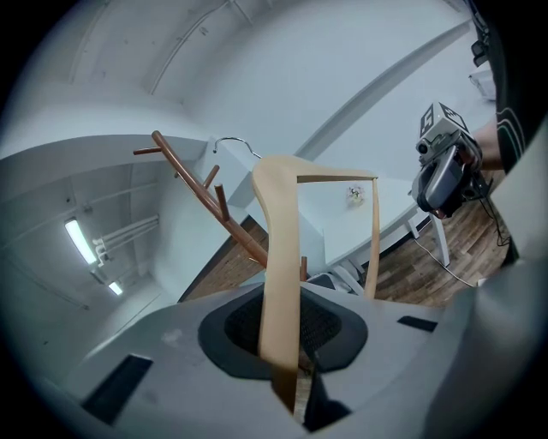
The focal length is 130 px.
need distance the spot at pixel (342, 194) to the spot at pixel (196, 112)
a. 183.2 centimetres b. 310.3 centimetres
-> a. 183.2 centimetres
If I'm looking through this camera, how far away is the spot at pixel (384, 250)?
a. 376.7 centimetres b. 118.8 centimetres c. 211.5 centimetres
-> b. 118.8 centimetres
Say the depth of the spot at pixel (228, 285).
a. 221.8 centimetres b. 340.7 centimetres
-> a. 221.8 centimetres
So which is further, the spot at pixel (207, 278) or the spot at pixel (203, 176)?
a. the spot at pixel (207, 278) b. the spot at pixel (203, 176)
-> a. the spot at pixel (207, 278)
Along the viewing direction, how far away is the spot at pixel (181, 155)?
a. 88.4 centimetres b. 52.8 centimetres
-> a. 88.4 centimetres
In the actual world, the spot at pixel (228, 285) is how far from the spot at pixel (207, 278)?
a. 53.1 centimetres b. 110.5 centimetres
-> a. 53.1 centimetres
